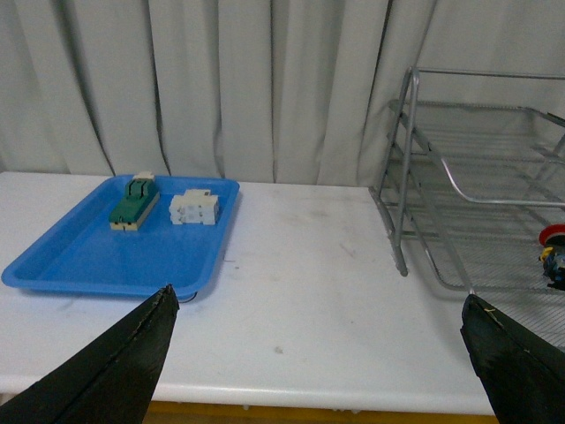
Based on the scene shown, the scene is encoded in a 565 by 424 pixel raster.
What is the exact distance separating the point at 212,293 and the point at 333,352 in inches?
6.98

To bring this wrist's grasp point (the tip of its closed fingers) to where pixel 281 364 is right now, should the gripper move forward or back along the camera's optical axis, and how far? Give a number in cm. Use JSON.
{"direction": "forward", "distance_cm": 27.7}

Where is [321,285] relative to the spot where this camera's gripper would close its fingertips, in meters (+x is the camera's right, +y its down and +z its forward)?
(0.046, 0.074, 0.390)

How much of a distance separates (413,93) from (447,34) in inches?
6.57

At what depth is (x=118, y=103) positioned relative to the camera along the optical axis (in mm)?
658

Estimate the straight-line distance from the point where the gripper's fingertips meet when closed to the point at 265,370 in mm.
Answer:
305

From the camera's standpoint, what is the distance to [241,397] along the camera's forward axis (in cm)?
35.0

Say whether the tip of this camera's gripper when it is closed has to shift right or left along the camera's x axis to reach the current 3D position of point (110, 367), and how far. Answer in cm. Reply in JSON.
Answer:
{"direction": "left", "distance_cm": 4.3}

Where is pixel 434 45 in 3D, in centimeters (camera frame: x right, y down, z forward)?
(25.6, -28.8, 58.7)

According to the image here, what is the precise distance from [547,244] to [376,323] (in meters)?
0.217

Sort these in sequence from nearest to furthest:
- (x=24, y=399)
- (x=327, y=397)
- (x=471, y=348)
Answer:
1. (x=24, y=399)
2. (x=471, y=348)
3. (x=327, y=397)

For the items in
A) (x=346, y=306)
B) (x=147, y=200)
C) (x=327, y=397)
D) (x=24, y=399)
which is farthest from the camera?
(x=147, y=200)

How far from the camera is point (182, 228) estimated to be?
0.614m

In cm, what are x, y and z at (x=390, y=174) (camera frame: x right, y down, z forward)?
(21.9, -8.6, 71.3)

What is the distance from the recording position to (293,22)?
56.7 centimetres

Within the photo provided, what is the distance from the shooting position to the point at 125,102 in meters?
0.658

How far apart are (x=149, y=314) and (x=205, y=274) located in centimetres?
39.9

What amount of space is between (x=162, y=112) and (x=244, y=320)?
17.18 inches

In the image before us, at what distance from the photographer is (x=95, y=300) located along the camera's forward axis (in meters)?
0.454

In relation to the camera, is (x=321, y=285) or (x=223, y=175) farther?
(x=223, y=175)

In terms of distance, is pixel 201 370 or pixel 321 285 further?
pixel 321 285

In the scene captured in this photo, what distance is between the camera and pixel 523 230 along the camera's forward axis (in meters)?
0.602

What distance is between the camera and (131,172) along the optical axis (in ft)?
2.425

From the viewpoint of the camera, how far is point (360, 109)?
2.084 feet

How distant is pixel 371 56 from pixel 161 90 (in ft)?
1.229

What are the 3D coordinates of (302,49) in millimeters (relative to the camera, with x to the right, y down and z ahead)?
(34, -286, 597)

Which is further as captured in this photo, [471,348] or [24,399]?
[471,348]
